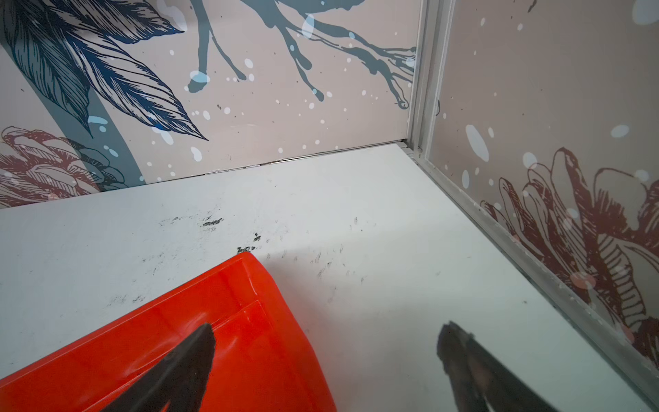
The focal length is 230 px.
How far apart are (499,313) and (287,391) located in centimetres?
18.5

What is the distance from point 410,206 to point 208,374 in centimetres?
28.2

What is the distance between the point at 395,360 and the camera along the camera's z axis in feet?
0.59

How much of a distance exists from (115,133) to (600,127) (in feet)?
2.19

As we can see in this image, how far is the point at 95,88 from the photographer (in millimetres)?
381

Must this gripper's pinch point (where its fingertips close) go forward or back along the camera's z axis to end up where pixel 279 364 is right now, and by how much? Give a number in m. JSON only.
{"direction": "forward", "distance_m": 0.086}

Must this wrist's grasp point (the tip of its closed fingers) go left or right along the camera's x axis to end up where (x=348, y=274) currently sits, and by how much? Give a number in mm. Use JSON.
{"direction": "right", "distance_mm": 22}

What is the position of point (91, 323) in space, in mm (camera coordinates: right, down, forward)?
(-231, 111, 226)

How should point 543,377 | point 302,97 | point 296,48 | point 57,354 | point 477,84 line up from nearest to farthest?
point 57,354 < point 543,377 < point 477,84 < point 296,48 < point 302,97

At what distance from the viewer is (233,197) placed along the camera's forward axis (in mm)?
369

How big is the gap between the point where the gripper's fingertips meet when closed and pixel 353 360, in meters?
0.11

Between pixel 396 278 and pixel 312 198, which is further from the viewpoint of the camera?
pixel 312 198

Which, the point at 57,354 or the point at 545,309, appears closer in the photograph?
the point at 57,354

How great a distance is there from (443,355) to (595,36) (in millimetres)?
285

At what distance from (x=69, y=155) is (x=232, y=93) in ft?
1.04

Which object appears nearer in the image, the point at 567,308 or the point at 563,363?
the point at 563,363

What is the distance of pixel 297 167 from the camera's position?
0.43 metres

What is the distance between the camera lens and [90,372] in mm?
156

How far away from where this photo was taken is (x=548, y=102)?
24.4 cm

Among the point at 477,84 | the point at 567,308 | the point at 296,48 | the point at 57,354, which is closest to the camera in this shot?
the point at 57,354

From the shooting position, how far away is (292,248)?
0.910ft

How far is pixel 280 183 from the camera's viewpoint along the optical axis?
38.8 centimetres

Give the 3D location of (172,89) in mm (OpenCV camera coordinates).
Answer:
(-271, -184, 400)

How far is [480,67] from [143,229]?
0.52 m

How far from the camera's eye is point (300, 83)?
1.399 ft

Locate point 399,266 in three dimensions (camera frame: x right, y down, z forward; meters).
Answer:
(0.074, 0.063, 0.244)

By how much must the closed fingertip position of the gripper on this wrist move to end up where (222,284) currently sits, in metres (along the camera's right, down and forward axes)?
(-0.084, 0.012, 0.093)
